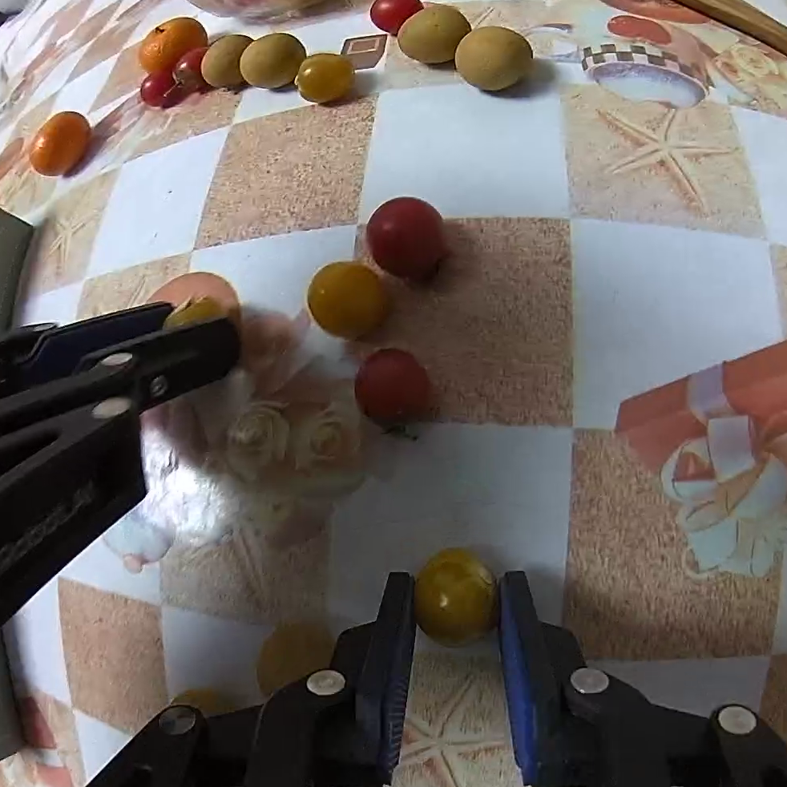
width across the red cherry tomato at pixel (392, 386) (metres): 0.019
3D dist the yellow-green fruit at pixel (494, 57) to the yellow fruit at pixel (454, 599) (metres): 0.164
